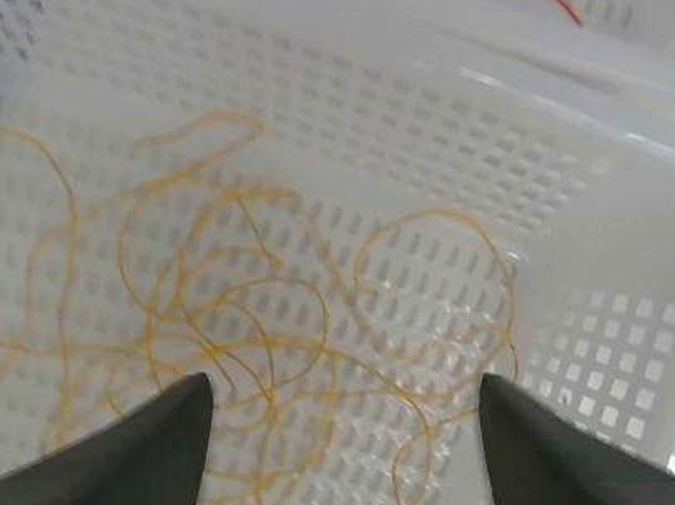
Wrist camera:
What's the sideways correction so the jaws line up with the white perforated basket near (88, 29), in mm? Roughly 99mm left for the white perforated basket near (88, 29).
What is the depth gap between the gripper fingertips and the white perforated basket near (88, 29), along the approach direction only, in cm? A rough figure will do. Looks like 16cm.
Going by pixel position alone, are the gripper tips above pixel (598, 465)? Yes.
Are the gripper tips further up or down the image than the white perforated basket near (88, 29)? The gripper tips are further down in the image.
